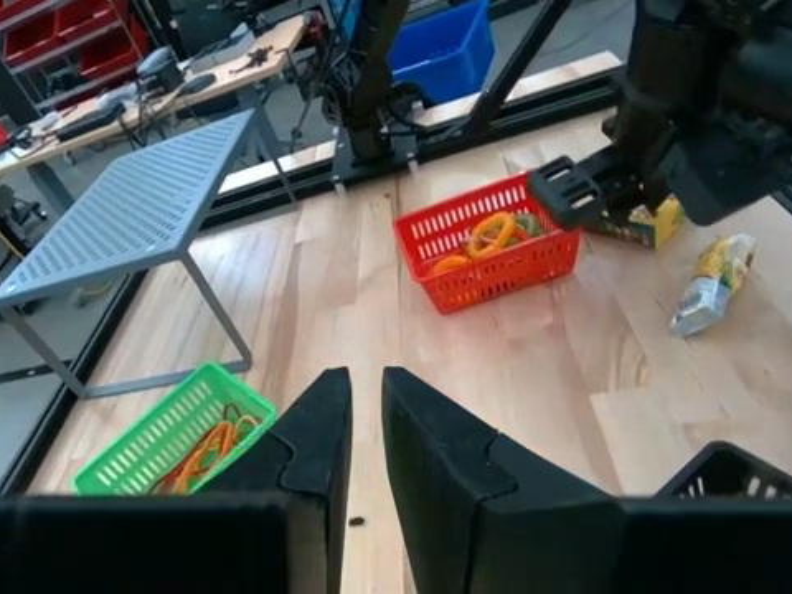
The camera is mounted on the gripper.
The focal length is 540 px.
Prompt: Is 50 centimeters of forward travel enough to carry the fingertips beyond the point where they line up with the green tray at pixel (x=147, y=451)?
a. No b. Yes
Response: b. Yes

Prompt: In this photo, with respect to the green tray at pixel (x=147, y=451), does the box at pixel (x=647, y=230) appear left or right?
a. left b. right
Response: b. right

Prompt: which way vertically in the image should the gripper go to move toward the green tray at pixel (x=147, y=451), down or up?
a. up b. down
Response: b. down

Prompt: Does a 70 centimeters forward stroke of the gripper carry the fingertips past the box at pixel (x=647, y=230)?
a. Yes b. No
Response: a. Yes

